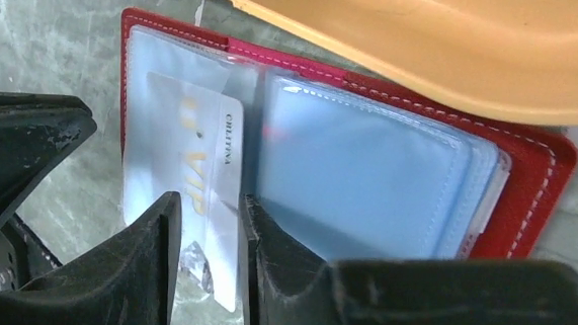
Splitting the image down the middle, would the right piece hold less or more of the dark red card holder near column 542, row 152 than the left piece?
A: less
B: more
B
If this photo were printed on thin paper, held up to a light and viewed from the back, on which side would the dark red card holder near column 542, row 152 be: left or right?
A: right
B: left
B
